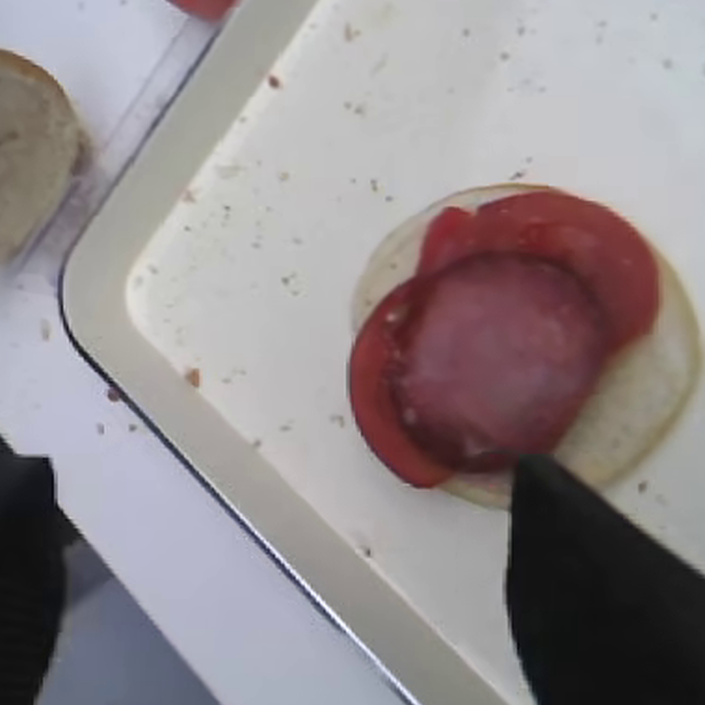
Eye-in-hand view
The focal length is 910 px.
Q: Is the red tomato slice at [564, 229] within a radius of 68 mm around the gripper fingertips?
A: No
